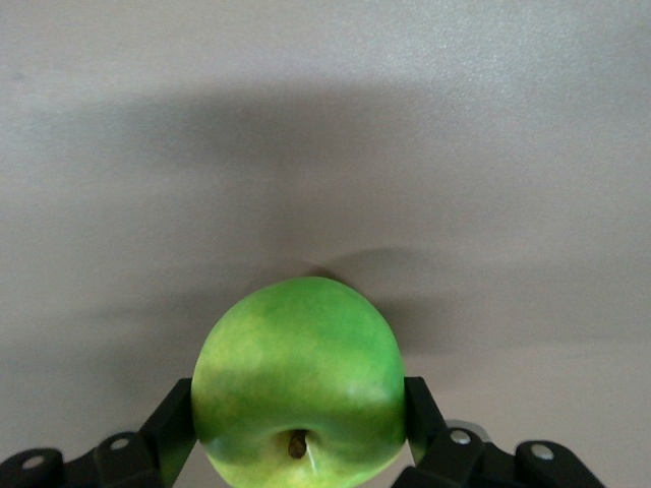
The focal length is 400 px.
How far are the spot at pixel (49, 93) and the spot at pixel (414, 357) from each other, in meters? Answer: Around 0.206 meters.
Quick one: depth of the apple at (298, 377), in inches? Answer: It's about 4.8 inches away.
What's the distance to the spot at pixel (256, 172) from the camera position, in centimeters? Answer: Its depth is about 17.1 centimeters.
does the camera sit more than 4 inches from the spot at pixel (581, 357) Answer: yes
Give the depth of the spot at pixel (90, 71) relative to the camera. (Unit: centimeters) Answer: About 16.2 centimeters from the camera.
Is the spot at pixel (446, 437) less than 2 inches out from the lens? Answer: no
